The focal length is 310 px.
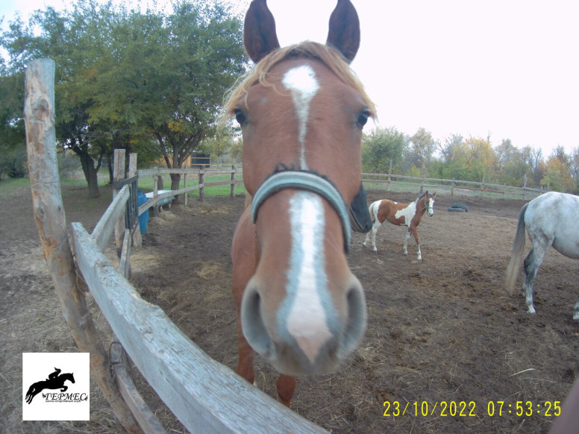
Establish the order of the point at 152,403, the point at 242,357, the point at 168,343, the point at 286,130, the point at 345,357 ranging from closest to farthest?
the point at 345,357, the point at 168,343, the point at 286,130, the point at 242,357, the point at 152,403

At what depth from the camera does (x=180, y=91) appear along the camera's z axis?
10.1m

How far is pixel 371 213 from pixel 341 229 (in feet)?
24.8

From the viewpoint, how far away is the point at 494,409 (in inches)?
109

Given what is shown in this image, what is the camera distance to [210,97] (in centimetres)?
1048

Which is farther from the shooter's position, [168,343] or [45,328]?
[45,328]

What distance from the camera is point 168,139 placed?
11.8m

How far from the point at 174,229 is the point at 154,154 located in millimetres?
5722

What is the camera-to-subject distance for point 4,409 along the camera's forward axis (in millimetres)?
2318

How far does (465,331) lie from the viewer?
404cm

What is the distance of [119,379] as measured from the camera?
74.4 inches

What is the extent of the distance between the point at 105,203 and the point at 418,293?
11583mm

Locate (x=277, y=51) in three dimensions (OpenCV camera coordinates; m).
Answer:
(-0.06, -0.86, 1.61)

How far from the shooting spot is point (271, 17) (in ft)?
5.83

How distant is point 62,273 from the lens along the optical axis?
179 centimetres

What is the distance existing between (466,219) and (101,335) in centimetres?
1299

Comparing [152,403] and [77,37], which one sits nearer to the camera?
[152,403]

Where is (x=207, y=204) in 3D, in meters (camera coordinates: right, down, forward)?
(-3.30, -0.49, 12.38)

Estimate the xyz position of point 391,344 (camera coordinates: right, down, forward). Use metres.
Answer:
(1.19, 1.50, 3.62)

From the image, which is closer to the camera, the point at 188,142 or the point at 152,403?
the point at 152,403

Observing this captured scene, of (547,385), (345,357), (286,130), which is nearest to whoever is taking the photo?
(345,357)

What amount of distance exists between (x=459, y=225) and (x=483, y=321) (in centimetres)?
774

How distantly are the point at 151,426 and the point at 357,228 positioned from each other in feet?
4.71
